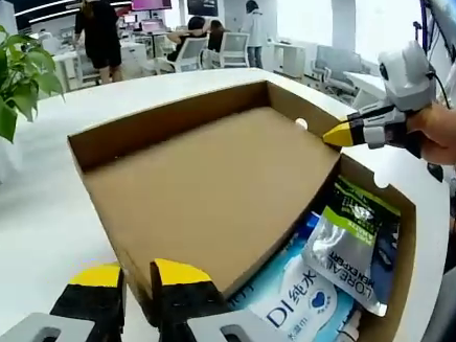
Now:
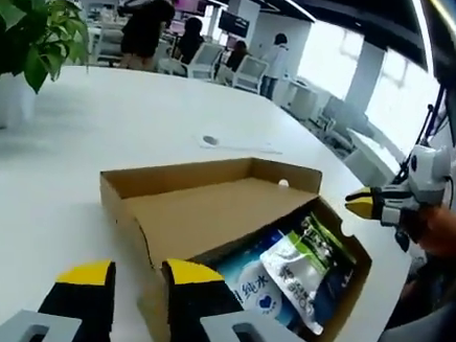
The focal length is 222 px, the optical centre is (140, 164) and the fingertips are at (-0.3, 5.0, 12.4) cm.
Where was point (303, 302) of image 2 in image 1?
[360, 286]
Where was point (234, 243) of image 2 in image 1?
[267, 252]
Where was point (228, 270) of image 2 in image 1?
[268, 279]
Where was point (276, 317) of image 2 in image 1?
[334, 312]
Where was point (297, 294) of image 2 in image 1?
[351, 280]
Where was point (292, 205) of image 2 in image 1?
[321, 177]
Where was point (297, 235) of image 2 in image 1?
[333, 209]
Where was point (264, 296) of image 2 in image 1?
[315, 294]
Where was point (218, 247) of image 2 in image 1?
[255, 263]
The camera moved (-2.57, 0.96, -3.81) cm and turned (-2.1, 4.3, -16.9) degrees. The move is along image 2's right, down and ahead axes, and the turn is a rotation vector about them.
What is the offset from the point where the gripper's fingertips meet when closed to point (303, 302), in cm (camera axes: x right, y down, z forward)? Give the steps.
Match in image 1: (360, 286)
Lens distortion: too large to triangulate
Depth by eye ~ 14.3 cm
Right of the camera ~ 16.4 cm
Down from the camera ~ 14.0 cm
Offset = (right, down, depth) - fingertips = (16.4, 14.0, 14.3) - (-0.3, 5.0, 12.4) = (16.7, 9.0, 1.9) cm
Between the fingers? no
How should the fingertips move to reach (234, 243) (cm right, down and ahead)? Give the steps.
Match in image 1: (267, 252)
Lens distortion: too large to triangulate
Depth by eye ~ 19.0 cm
Right of the camera ~ 9.0 cm
Down from the camera ~ 7.6 cm
Offset = (right, down, depth) - fingertips = (9.0, 7.6, 19.0) - (-0.3, 5.0, 12.4) = (9.3, 2.6, 6.6) cm
Between the fingers? no
